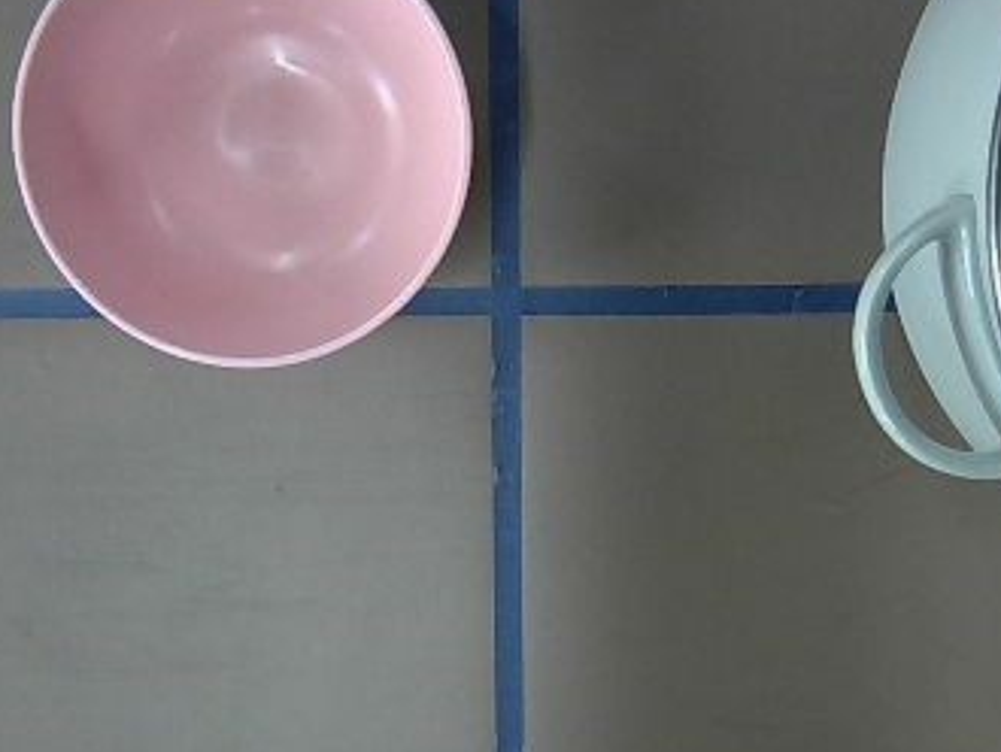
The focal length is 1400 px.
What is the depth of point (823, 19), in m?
0.46
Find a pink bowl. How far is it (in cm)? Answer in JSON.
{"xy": [241, 134], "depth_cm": 45.7}
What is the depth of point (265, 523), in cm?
48.8
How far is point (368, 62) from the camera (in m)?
0.45
